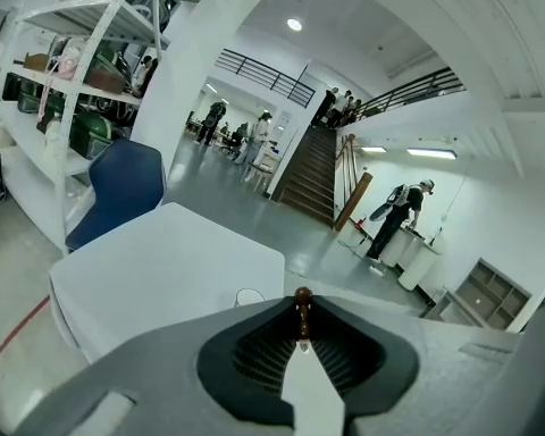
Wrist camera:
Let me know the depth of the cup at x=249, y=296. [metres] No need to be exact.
0.43 m

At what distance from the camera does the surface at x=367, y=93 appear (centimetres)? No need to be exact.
522 cm

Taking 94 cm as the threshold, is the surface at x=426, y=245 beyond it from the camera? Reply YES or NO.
YES

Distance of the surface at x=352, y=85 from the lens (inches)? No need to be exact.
208 in

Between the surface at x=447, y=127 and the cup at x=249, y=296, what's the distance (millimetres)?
3422 mm

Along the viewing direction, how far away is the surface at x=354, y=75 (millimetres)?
5050 mm

